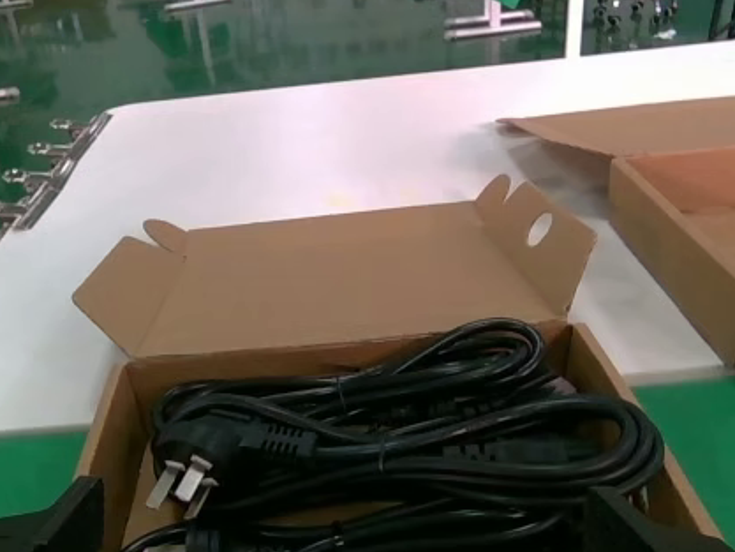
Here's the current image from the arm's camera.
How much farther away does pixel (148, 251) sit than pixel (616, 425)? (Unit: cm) 15.7 cm
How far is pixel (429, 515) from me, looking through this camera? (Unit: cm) 28.6 cm
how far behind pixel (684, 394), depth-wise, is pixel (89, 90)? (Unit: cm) 295.8 cm
